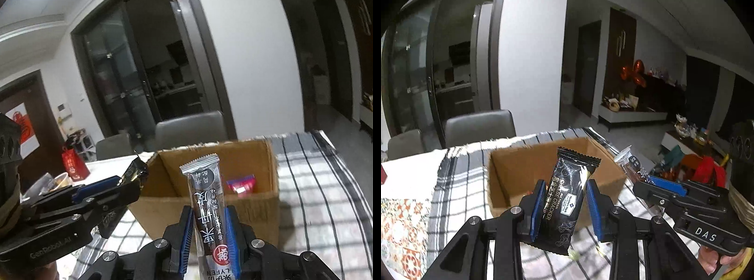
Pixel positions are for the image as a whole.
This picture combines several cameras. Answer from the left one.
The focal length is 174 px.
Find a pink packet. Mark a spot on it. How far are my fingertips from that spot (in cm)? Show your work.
Where the fingertips would meet: pixel (209, 211), depth ≈ 12.9 cm
Pink packet: pixel (241, 185), depth ≈ 33.8 cm
Ahead = object depth − fingertip depth = 33.8 − 12.9 = 20.9 cm
Right of the fingertips ≈ 6.4 cm
Down from the fingertips ≈ 0.7 cm
Total distance = √(ahead² + right² + down²) = √(20.9² + 6.4² + 0.7²) = 21.9 cm
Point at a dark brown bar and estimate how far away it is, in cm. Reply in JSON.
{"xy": [210, 209], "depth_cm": 11.3}
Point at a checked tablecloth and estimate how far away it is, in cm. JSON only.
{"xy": [319, 194], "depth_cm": 32.6}
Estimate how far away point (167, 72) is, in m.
3.44
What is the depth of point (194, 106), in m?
3.44
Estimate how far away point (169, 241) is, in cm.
8.1
